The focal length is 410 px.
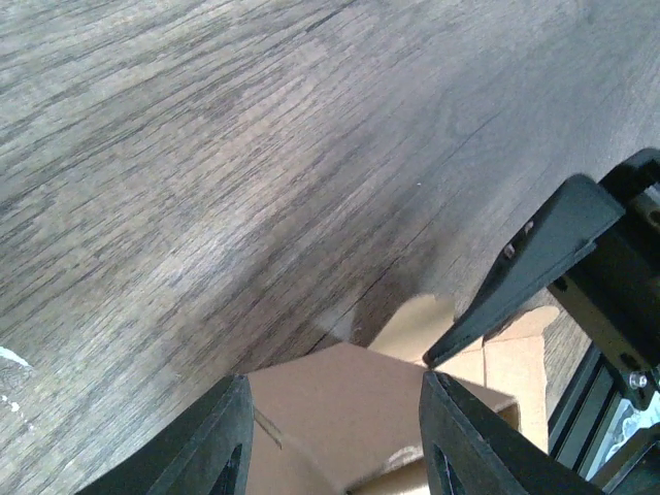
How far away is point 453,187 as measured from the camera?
250 mm

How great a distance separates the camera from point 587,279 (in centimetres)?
16.5

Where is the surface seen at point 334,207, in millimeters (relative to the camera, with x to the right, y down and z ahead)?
(0, -22, 207)

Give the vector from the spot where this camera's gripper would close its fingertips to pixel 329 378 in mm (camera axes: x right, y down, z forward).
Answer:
(-2, 16, 64)

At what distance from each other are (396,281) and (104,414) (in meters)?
0.15

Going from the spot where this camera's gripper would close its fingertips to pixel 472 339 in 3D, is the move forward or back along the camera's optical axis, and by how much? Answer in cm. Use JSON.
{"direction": "forward", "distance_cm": 3.9}

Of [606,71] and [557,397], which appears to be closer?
[557,397]

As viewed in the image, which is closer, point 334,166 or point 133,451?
point 133,451

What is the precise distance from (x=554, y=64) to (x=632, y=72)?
0.12 m

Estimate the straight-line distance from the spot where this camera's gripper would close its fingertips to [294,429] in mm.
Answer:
36

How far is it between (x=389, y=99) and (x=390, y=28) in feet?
0.14

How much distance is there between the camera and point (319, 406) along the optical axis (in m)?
0.14

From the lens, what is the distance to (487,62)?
271 mm

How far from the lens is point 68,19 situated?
0.15m

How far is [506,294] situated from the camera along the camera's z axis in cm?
13.1

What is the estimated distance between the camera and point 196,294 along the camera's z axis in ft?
0.56

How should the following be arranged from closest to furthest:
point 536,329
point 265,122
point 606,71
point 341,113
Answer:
point 265,122 → point 341,113 → point 536,329 → point 606,71

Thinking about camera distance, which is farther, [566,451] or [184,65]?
[566,451]

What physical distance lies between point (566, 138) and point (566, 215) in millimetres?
227

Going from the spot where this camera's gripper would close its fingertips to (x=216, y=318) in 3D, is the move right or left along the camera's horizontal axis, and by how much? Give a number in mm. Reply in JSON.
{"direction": "left", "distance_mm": 52}

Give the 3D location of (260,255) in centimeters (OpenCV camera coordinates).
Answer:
(-3.4, 0.2, 18.7)

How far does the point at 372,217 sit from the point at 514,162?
0.13 metres

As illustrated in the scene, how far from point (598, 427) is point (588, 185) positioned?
27.6cm

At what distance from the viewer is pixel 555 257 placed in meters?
0.13

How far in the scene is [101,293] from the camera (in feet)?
0.51

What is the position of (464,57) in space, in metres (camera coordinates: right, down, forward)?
(0.084, -0.126, 0.260)

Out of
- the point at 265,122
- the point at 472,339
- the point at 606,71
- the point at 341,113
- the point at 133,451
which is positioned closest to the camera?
the point at 472,339
